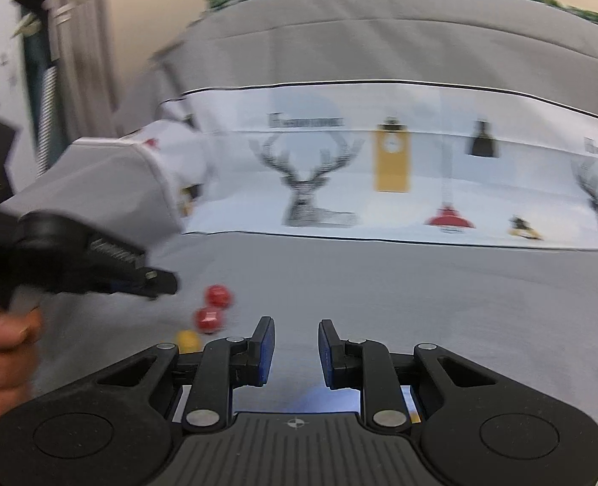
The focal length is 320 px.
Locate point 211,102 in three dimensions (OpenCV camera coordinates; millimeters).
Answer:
(-168, -270, 551)

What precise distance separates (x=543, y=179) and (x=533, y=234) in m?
0.117

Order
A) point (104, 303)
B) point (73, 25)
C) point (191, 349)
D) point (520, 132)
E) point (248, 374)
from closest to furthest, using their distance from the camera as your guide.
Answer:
point (248, 374), point (191, 349), point (104, 303), point (520, 132), point (73, 25)

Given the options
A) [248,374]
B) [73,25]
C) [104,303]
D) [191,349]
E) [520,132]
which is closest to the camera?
[248,374]

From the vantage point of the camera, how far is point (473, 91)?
1.466ft

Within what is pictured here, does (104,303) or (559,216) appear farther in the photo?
(559,216)

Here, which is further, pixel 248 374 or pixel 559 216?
pixel 559 216

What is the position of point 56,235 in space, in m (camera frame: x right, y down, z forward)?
(-0.120, -0.005, 0.123)

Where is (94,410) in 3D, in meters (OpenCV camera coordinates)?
(-0.042, 0.034, 0.049)

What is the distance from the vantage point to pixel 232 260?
44.6 cm

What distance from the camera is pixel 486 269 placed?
1.237 ft

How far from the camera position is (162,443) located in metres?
0.045

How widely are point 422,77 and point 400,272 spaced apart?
1.129 ft

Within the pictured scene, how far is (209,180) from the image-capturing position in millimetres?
587

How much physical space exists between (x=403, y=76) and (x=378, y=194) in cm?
21.9

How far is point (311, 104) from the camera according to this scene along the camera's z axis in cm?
53.8

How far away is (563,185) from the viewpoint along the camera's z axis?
0.432 meters

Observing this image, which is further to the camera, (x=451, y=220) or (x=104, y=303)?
(x=451, y=220)

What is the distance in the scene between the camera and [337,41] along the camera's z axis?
0.491m

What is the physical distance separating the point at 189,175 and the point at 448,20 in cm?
55.5

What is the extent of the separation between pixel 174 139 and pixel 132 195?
0.524ft

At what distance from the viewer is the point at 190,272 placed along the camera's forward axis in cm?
42.6

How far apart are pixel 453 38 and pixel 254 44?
37.5 centimetres
